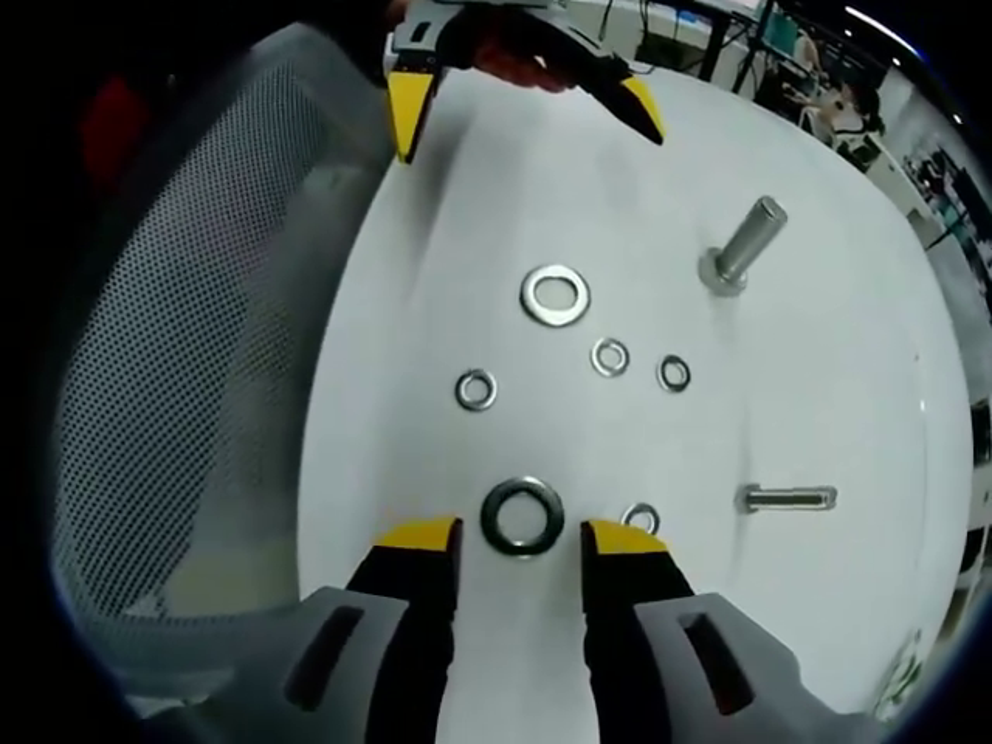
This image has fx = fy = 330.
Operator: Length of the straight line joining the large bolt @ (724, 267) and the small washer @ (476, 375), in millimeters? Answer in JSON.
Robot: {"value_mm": 149}
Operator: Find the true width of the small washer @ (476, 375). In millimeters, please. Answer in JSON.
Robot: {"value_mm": 18}
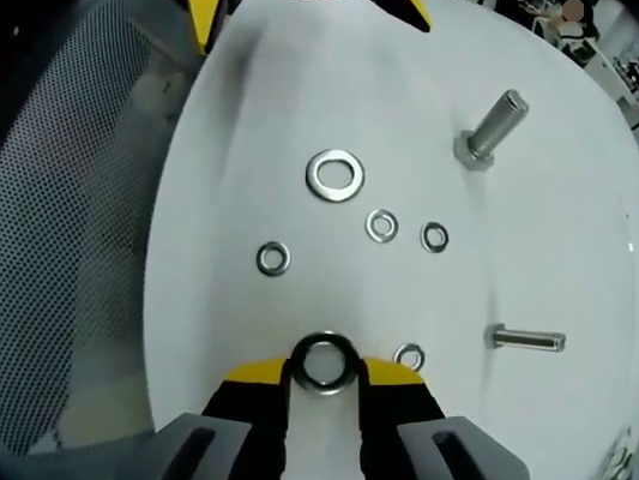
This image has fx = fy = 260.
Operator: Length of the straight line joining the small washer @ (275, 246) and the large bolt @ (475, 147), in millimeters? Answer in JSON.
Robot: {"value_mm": 148}
